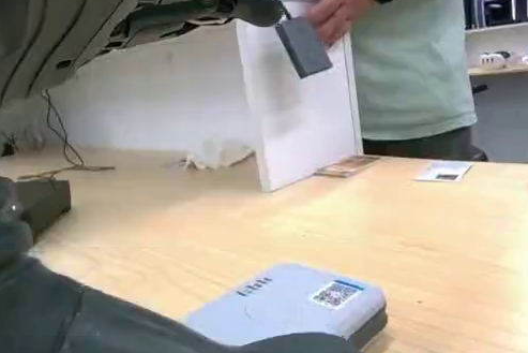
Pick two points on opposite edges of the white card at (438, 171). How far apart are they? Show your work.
Actual size ≈ 5.3 cm
Edges: (422, 171), (466, 171)
Size in pixels = 466 - 422 = 44 px
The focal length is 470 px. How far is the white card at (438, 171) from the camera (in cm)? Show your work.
Depth = focal length × actual size / size in pixels = 470 × 5.3 / 44 = 56.6 cm
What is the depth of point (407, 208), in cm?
46.1
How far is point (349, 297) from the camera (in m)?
0.246
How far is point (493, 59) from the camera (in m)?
2.718
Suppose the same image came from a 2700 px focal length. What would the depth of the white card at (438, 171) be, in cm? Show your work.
Depth = focal length × actual size / size in pixels = 2700 × 5.3 / 44 = 325.2 cm
